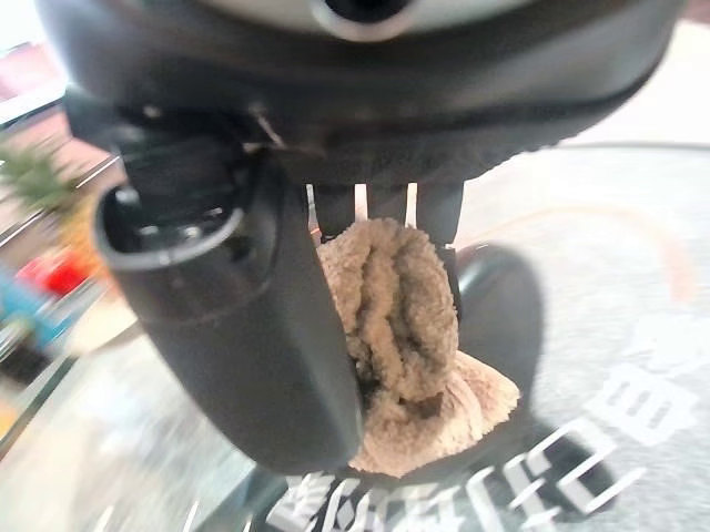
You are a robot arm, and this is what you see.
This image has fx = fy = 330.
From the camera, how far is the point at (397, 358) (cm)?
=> about 8.9 centimetres
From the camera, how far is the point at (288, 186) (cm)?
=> about 6.2 centimetres
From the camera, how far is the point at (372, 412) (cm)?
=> about 9.0 centimetres
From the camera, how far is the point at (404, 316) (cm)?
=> about 8.9 centimetres
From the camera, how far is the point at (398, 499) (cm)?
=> about 13.4 centimetres
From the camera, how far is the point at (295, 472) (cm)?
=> about 8.7 centimetres
